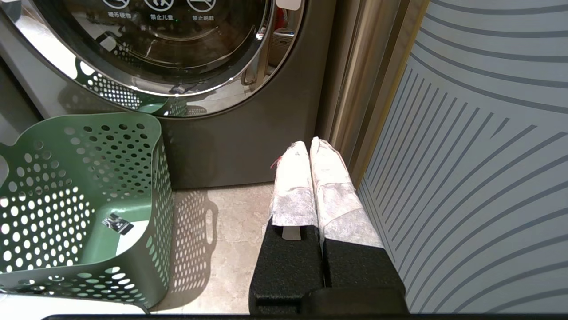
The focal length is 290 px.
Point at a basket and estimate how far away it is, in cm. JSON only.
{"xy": [110, 147], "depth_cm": 70.8}
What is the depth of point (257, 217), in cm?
84.9
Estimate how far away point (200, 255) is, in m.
0.751
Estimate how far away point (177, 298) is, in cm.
67.2
